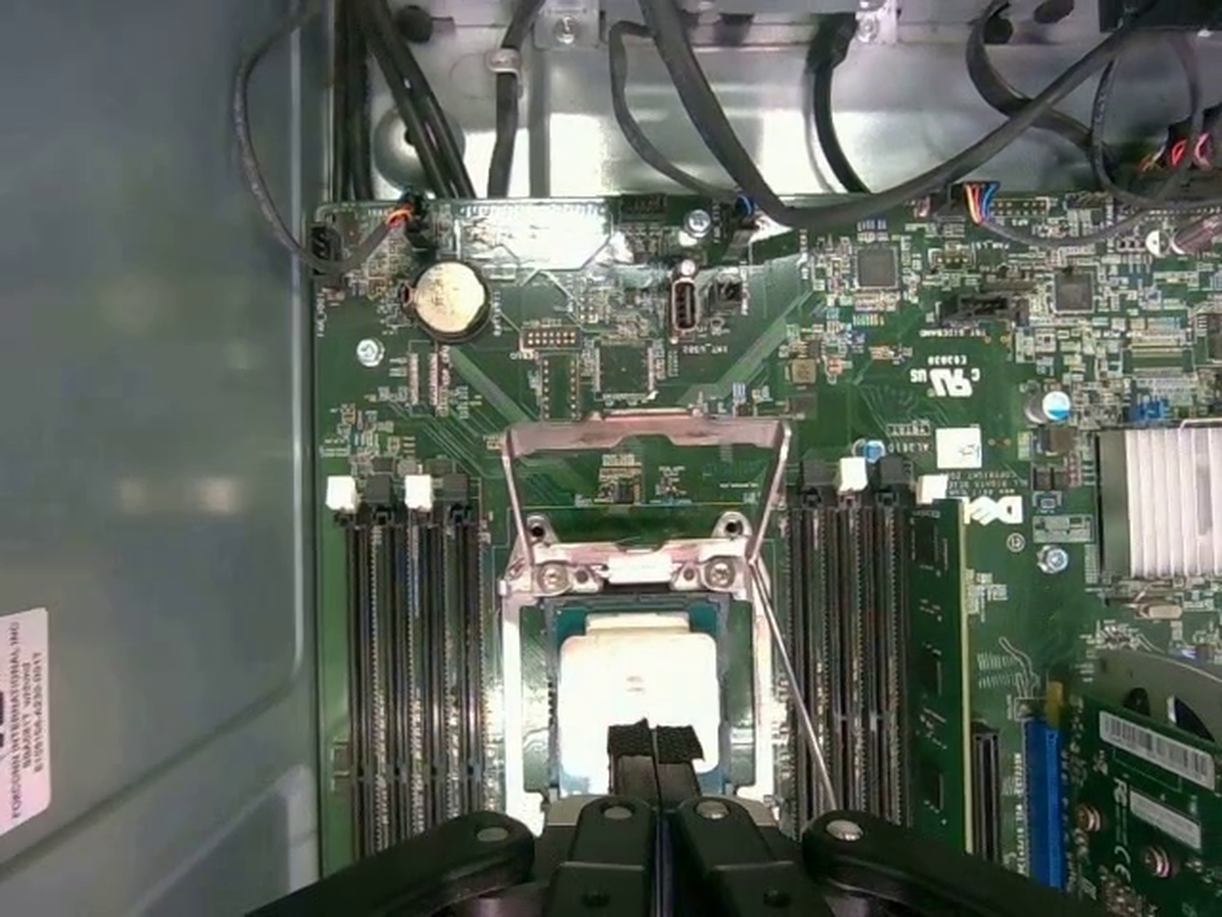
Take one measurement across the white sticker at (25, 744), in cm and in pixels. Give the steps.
Real span ≈ 3.0 cm
Opposite edges: (25, 612), (25, 820)
Span in pixels = 820 - 612 = 208 px
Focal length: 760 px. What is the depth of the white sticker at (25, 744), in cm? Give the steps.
Distance = focal length · real span / span in pixels = 760 · 3.0 / 208 = 11.0 cm
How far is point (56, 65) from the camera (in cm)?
11.7
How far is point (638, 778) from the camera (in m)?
0.133
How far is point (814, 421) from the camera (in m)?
0.219
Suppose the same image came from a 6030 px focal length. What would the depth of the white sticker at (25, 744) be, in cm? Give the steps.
Distance = focal length · real span / span in pixels = 6030 · 3.0 / 208 = 87.0 cm
